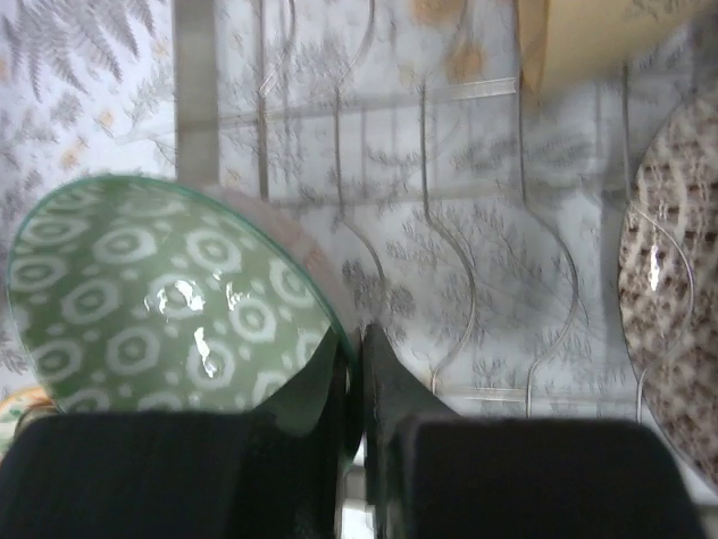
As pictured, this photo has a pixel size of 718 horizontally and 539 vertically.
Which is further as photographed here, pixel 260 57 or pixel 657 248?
pixel 260 57

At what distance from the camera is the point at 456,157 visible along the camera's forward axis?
0.754ft

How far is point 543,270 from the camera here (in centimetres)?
21.5

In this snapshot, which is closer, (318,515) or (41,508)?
(41,508)

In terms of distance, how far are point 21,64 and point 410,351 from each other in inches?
13.99

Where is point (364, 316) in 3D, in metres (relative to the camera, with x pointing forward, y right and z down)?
(0.244, 0.003, 0.026)

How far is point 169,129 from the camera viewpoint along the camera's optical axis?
288 mm

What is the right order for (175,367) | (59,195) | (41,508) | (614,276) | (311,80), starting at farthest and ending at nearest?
1. (311,80)
2. (614,276)
3. (175,367)
4. (59,195)
5. (41,508)

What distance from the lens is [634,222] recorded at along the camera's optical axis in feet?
0.666

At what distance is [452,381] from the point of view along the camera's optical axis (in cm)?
22.9

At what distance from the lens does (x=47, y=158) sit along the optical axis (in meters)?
0.323

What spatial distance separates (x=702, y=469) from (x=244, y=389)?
203mm

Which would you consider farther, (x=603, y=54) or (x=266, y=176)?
(x=266, y=176)

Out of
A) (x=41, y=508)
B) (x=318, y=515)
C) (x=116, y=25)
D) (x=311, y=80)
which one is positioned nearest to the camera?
(x=41, y=508)

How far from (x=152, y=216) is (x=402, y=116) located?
14.5cm

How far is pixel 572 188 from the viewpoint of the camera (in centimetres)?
21.2

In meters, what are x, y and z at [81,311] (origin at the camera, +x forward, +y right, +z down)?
(0.156, -0.097, 0.015)

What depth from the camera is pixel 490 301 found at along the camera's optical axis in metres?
0.223

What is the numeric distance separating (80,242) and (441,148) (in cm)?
16.9

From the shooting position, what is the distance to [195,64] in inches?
11.12

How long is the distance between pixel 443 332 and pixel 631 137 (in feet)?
0.421

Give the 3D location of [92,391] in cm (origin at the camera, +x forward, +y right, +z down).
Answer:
(16.0, -9.6, 4.4)

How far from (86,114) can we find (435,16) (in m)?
0.245
